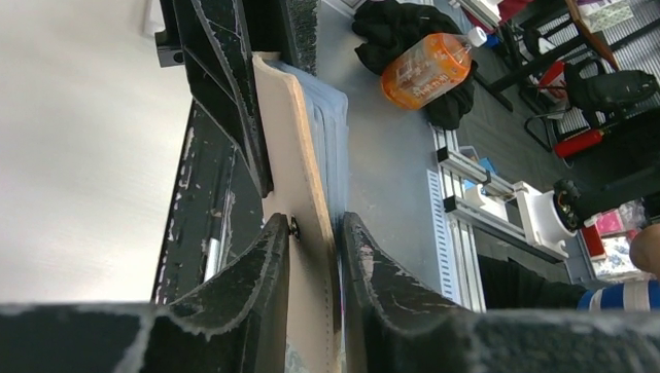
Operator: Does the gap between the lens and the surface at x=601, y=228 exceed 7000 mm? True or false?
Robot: false
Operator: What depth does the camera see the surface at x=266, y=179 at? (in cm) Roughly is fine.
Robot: 17 cm
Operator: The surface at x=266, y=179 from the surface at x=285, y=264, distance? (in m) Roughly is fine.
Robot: 0.07 m
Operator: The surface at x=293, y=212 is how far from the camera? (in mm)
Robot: 152 mm
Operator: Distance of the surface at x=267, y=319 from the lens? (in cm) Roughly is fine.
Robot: 7 cm
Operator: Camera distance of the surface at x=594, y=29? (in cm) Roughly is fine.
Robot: 296 cm
